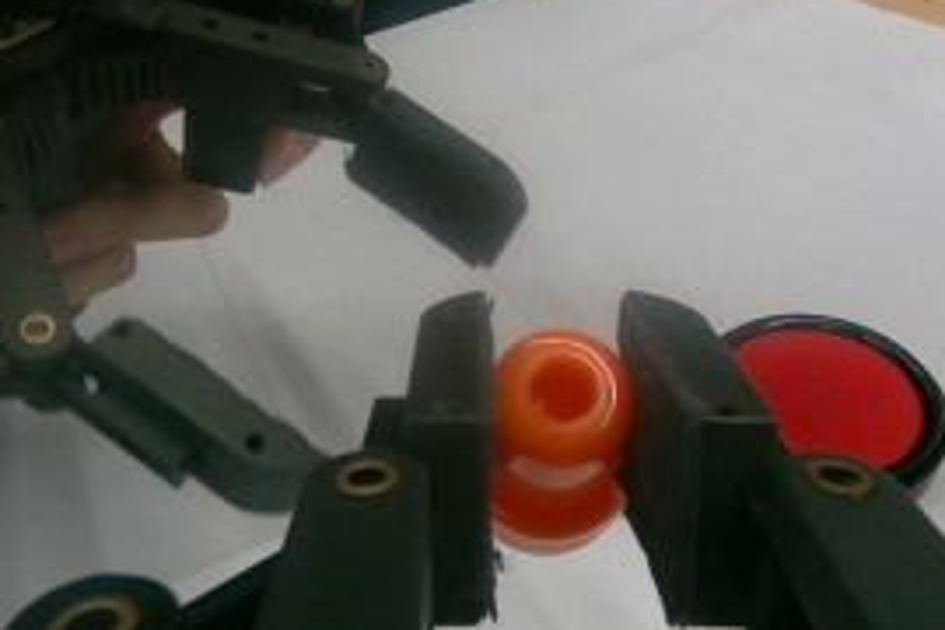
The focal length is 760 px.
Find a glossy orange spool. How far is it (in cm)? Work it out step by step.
Position in the image: (565, 393)
Edges: (560, 548), (567, 331)
Span in pixels = sqrt((567 - 560)^2 + (548 - 331)^2) = 217 px
Physical span ≈ 2.7 cm
Distance = focal length * physical span / span in pixels = 760 * 2.7 / 217 = 9.5 cm
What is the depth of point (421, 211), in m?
0.167
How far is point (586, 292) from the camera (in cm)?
28.1
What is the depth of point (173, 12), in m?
0.151
